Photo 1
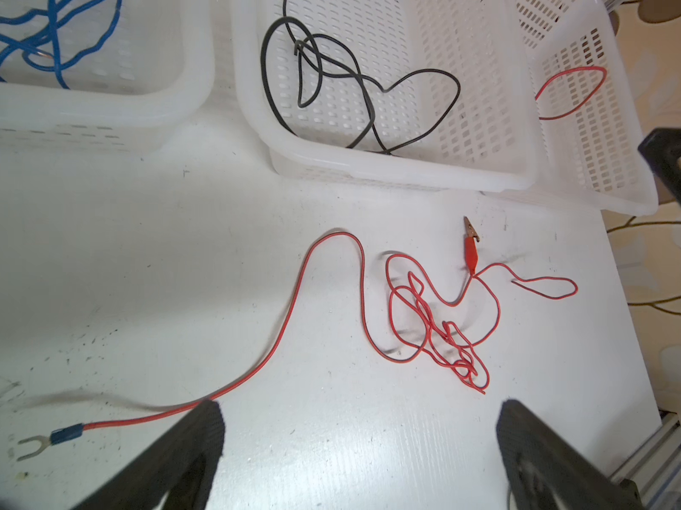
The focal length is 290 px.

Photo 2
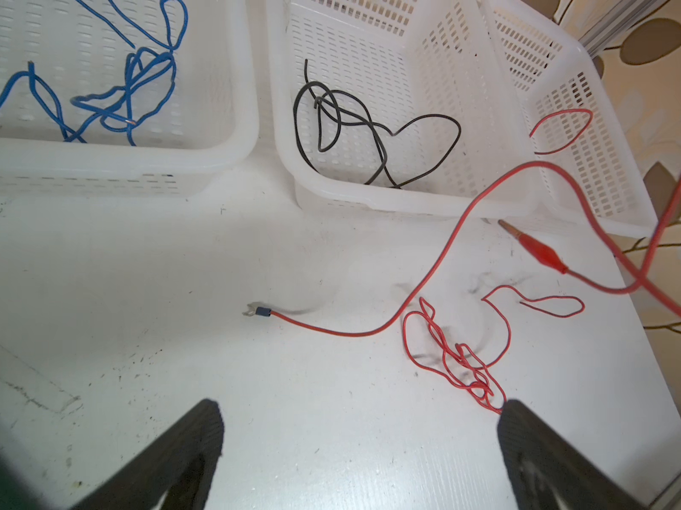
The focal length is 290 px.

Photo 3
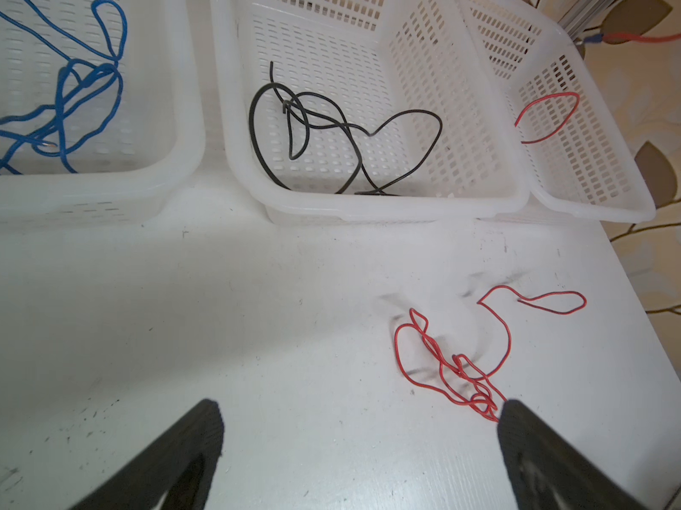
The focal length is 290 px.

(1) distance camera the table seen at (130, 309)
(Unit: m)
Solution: about 0.213 m
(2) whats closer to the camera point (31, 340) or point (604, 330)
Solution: point (31, 340)
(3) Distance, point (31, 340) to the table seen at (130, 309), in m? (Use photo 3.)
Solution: about 0.050 m
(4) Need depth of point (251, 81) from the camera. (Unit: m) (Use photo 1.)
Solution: about 0.153 m
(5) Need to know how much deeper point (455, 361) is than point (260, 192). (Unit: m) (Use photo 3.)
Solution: about 0.111 m
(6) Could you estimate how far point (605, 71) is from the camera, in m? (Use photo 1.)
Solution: about 0.403 m
